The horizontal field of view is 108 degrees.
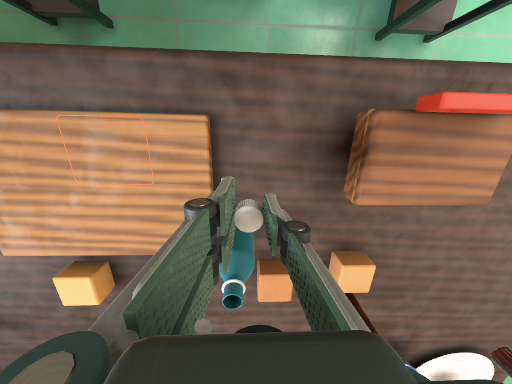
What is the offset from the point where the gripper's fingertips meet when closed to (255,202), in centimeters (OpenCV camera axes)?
(0.6, -1.0, 1.7)

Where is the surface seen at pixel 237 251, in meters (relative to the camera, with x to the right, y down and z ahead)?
(-0.026, 0.084, 0.262)

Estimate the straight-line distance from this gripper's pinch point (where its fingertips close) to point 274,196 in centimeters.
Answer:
3.1

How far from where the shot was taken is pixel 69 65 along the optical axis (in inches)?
10.77

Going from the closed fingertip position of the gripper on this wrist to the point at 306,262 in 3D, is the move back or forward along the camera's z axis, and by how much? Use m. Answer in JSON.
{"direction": "back", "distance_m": 0.081}

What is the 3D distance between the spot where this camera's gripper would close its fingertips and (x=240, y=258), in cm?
11.0

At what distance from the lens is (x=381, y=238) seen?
0.397m

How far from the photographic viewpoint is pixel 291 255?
11.2cm

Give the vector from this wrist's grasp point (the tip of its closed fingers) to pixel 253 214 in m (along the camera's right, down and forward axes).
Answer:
(0.004, 0.001, 0.006)

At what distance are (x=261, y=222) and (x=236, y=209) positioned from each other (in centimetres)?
2.8

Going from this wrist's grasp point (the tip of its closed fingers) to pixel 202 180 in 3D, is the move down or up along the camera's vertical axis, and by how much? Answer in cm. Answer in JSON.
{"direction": "up", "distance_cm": 4.0}

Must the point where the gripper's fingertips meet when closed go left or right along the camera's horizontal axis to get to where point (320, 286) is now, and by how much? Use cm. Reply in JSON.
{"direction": "right", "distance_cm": 3.4}

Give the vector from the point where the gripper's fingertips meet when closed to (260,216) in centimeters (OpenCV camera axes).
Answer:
(1.1, 0.3, 0.7)

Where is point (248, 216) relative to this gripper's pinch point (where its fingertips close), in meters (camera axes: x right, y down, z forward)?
(-0.001, 0.003, 0.007)

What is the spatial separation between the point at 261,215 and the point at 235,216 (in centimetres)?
2.5

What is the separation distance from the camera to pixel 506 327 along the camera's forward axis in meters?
0.510

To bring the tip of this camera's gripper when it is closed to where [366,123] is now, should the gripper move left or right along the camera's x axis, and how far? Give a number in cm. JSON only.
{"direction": "right", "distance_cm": 16.3}

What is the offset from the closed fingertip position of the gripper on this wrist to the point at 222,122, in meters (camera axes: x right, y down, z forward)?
(-0.049, -0.136, 0.133)

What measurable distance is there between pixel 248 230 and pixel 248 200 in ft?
0.100

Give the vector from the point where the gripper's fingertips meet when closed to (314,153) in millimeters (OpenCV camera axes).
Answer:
(111, -90, 156)
